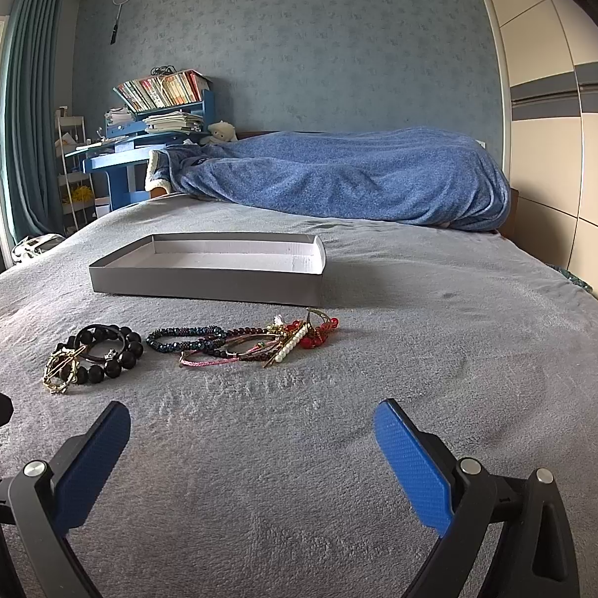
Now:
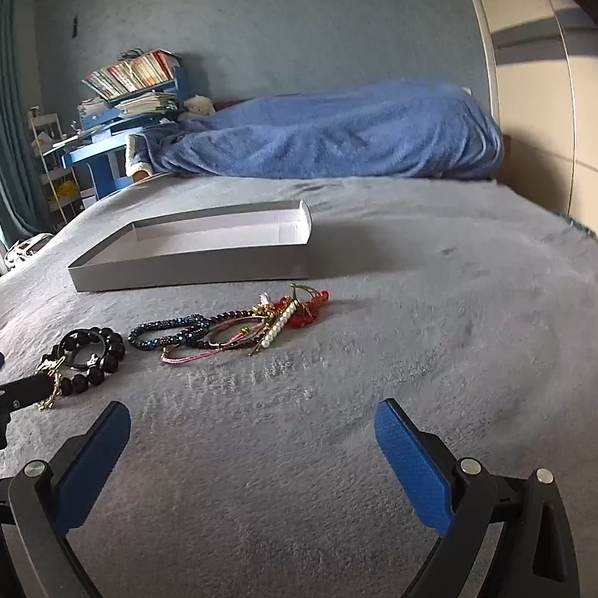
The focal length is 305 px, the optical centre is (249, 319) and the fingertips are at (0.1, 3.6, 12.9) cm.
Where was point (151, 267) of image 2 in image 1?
[170, 277]
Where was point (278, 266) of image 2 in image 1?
[291, 293]
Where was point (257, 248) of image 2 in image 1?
[274, 273]
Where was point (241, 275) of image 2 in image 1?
[256, 296]
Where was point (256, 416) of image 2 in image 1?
[269, 419]
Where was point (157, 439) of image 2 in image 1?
[173, 431]
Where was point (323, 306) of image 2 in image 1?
[331, 332]
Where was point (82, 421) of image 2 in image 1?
[96, 408]
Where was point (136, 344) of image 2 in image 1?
[154, 345]
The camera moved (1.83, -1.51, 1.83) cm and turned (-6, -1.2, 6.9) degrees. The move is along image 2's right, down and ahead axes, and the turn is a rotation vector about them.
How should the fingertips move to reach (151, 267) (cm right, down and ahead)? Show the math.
Same point in image 1: (170, 277)
Lens distortion: too large to triangulate
Estimated depth ≈ 31.1 cm
Right of the camera ≈ -10.5 cm
Down from the camera ≈ -5.6 cm
From the fingertips = (right, down, depth) − fingertips = (-10.5, -5.6, 31.1) − (0.1, 3.6, 12.9) = (-10.6, -9.2, 18.2) cm
Between the fingers? no
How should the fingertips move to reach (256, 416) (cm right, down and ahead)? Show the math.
Same point in image 1: (269, 419)
Lens distortion: small
Corrected for the turn = (269, 419) rotated by (6, 1.2, -6.9) degrees = (284, 382)
Parallax in y = 382 − 416 = -34 px
Pixels from centre = 382 − 319 = 63 px
Depth = (focal length × move down − pixels from centre × move ahead) ÷ parallax = (305 × (-1.51) − 63 × 1.83) ÷ (-34) = (-460.55 − 115.29) ÷ (-34) = -575.84 ÷ (-34) = 16.9 cm
Right of the camera ≈ 0.4 cm
Down from the camera ≈ 5.6 cm
From the fingertips = (right, down, depth) − fingertips = (0.4, 5.6, 16.9) − (0.1, 3.6, 12.9) = (0.3, 2.0, 4.0) cm
Between the fingers? no
